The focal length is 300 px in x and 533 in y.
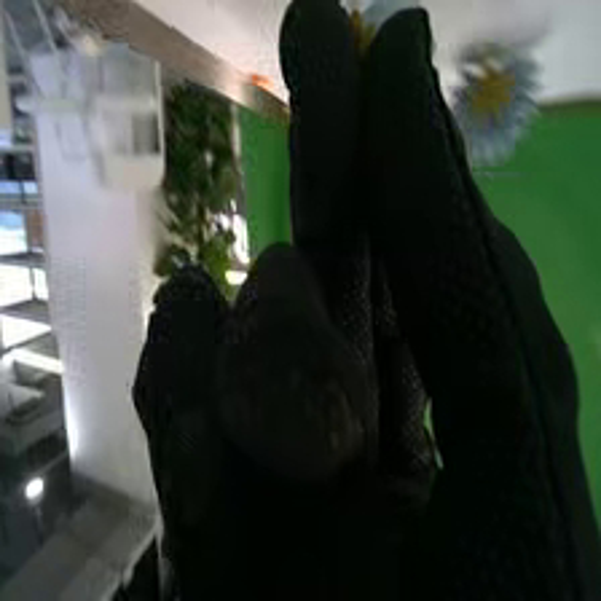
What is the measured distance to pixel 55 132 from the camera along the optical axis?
2.411 meters

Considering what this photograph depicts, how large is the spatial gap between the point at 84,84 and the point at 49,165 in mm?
552

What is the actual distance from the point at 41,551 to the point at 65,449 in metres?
0.574

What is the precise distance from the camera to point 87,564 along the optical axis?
228.1 centimetres

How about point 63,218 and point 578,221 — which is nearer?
point 578,221

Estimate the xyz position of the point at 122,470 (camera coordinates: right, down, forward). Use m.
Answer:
(-1.582, 0.847, 2.623)

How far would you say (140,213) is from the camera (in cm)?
239.4

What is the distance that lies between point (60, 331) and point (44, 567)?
105.1cm

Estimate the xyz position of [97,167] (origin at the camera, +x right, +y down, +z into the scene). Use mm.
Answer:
(-1610, -576, 2354)

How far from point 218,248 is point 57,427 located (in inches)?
71.96

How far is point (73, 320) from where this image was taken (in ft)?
8.427

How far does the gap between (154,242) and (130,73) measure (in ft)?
2.430

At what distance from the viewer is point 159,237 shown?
2580mm

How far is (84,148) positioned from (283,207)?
2010mm

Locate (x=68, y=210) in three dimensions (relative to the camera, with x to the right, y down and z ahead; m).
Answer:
(-1.929, -0.405, 2.465)

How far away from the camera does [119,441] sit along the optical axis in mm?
2596

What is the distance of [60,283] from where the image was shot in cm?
255.7

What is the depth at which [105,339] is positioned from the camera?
8.267 ft

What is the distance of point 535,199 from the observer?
0.980m

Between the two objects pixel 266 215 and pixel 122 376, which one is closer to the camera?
pixel 266 215
